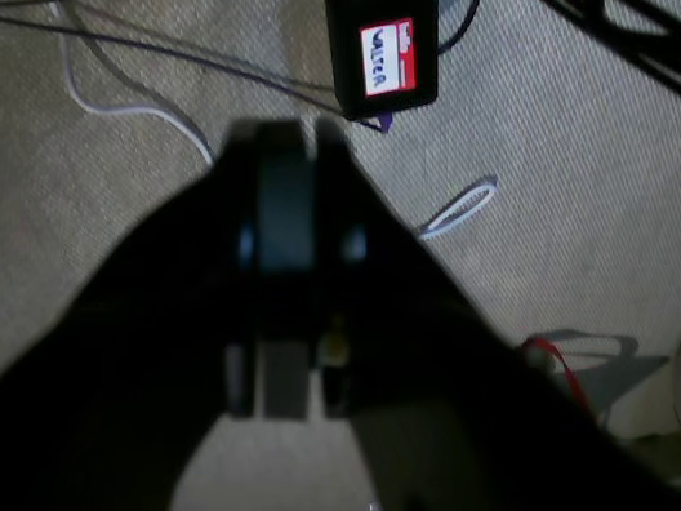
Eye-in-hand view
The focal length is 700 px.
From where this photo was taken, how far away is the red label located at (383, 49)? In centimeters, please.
Somewhere near 64 centimeters.
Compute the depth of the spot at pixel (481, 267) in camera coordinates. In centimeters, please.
Somewhere near 94 centimeters.
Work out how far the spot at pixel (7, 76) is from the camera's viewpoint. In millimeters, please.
Depth: 594 millimeters.
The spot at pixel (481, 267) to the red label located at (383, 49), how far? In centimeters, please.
Roughly 39 centimeters.
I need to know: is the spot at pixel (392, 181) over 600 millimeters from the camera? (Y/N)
Y
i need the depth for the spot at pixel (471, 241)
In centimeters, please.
Looks like 91 centimeters.
